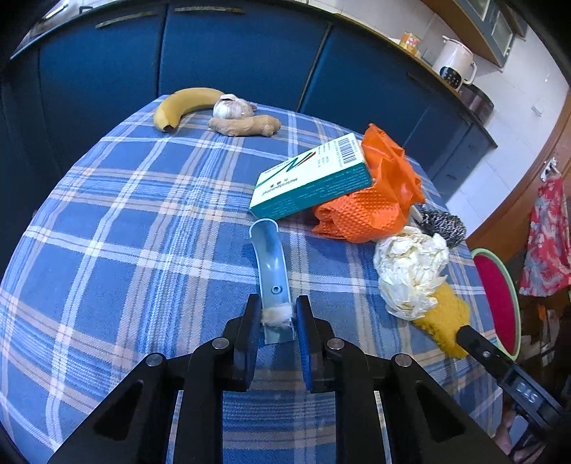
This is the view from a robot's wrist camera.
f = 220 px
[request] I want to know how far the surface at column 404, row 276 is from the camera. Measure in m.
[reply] 0.130
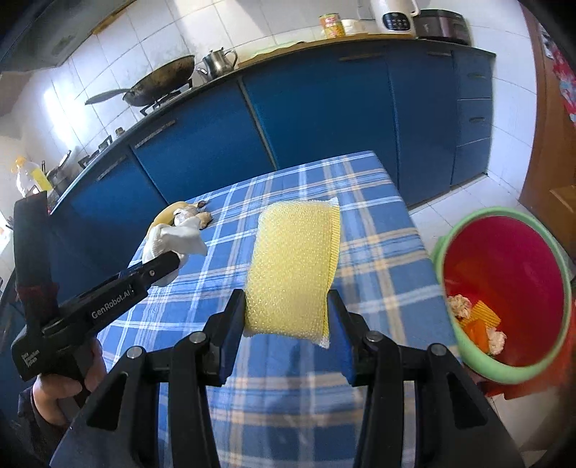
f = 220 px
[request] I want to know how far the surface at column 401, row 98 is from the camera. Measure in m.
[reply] 0.579
